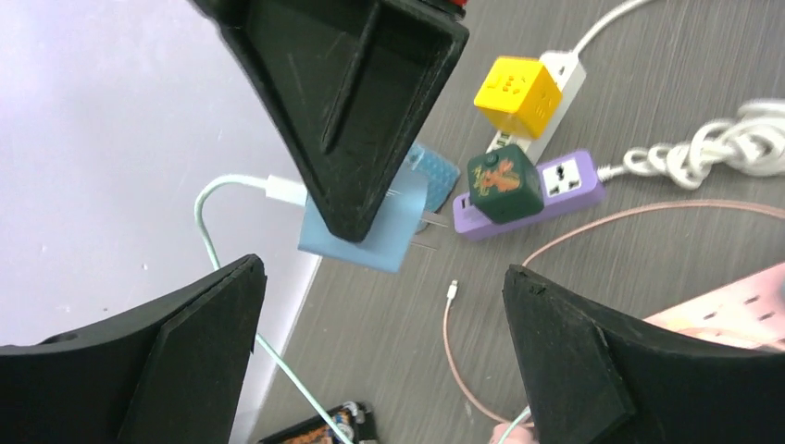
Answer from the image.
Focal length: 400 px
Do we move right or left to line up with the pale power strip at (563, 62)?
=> Right.
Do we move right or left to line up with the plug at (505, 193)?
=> Right.
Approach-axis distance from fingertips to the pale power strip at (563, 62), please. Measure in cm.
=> Approximately 34.9 centimetres.
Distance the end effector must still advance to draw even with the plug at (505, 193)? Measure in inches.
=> Approximately 7.1 inches.
